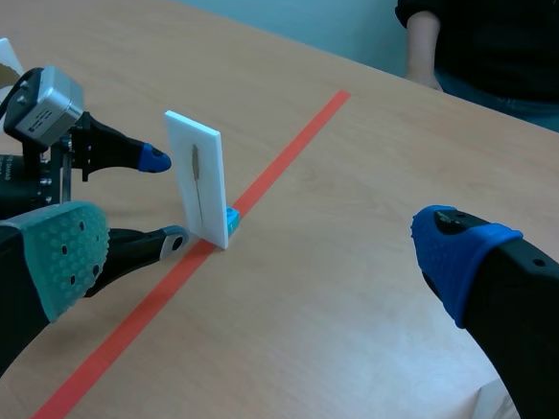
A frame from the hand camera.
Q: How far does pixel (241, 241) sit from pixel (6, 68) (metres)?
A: 0.360 metres
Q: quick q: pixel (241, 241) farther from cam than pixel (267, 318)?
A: yes
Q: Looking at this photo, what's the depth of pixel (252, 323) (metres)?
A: 0.341 metres
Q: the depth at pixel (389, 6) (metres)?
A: 0.994 metres
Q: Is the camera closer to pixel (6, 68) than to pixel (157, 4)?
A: yes
